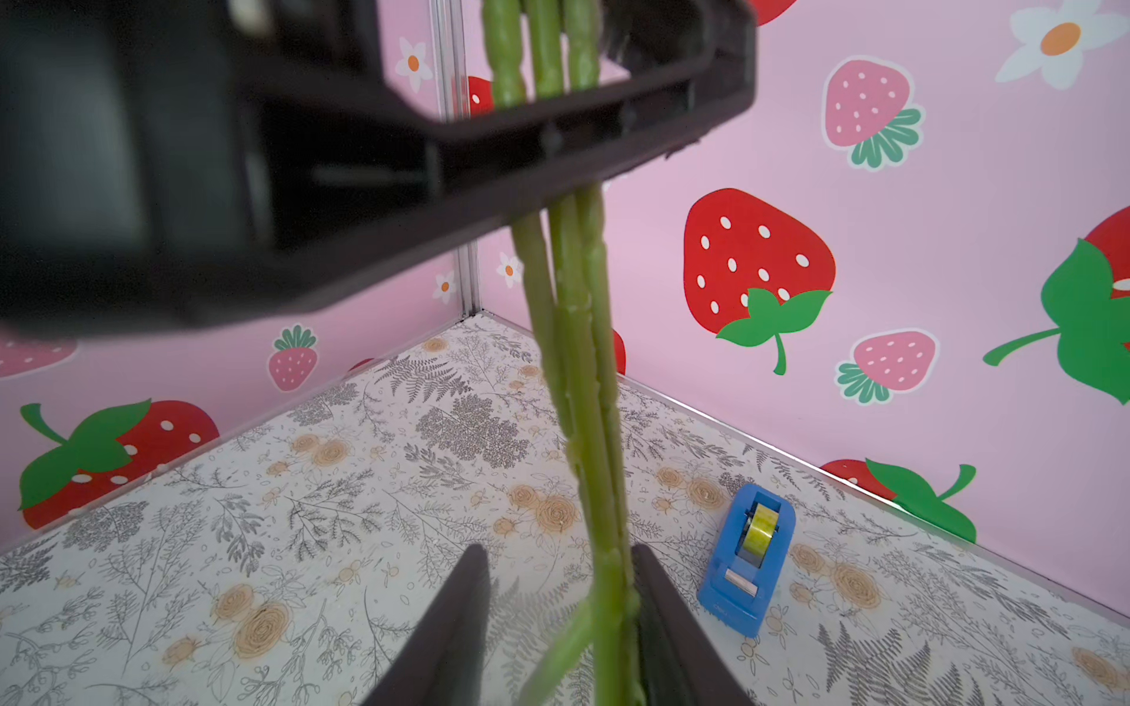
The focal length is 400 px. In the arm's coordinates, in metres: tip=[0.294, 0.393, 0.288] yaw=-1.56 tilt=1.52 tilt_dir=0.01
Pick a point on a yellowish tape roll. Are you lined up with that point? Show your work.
Yellowish tape roll: pixel (759, 535)
Where the gripper would land if it went straight down: (561, 572)
Error right in the image ≈ 0.187 m
Error up in the image ≈ 0.175 m
Image right, in the arm's axes = (cos(yaw), sin(yaw)) = (cos(-1.56), sin(-1.56)) = (0.011, -1.000)
Image up, in the arm's axes = (-sin(yaw), cos(yaw)) = (1.000, 0.011)
Move = error right × image right + error up × image up = 0.187 × (0.011, -1.000) + 0.175 × (1.000, 0.011) = (0.177, -0.185) m
Goal = tip + move = (0.294, 0.393) + (0.177, -0.185) = (0.471, 0.208) m
Length of the move = √(0.177² + (-0.185)²) = 0.256 m
Lined up (within 0.02 m)? 0.256 ≥ 0.02, so no
